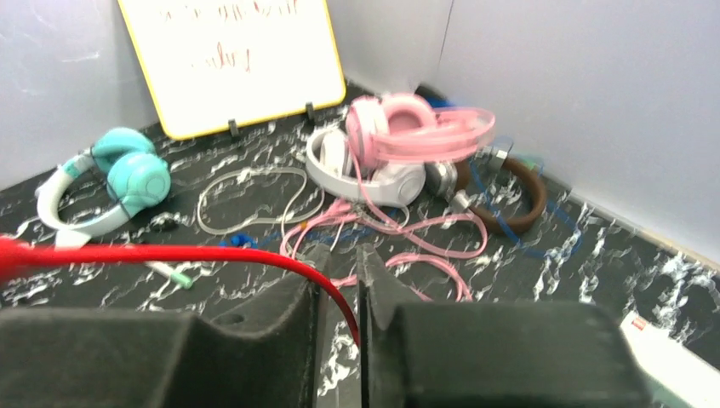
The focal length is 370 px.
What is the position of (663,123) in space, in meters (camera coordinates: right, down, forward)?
(0.411, -0.109, 0.494)

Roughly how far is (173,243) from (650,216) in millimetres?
721

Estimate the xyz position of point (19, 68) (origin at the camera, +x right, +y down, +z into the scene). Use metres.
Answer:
(-0.530, -0.211, 0.572)

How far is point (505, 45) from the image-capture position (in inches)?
23.40

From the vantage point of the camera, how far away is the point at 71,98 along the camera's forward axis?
0.639 m

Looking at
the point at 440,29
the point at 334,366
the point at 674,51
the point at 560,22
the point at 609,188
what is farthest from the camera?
the point at 440,29

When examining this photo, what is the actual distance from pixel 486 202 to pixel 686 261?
0.945 feet

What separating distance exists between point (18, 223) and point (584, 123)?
2.898 feet

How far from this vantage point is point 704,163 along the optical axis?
48.4 centimetres

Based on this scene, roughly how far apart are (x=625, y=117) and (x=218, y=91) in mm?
663

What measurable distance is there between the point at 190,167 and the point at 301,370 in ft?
2.125

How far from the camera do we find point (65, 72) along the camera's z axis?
2.021 ft

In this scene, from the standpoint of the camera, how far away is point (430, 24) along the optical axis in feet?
2.197

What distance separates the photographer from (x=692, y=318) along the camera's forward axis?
0.465 meters

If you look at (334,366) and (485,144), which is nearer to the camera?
(334,366)

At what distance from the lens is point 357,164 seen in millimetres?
540

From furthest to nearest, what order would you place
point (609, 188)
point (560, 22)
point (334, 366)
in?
1. point (609, 188)
2. point (560, 22)
3. point (334, 366)

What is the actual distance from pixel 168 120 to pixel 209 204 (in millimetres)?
193

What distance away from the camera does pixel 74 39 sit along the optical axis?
0.601m

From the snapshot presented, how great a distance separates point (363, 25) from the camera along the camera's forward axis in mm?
781

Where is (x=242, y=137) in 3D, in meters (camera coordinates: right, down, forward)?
(-0.225, -0.127, 0.706)

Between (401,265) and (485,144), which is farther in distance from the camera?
(401,265)
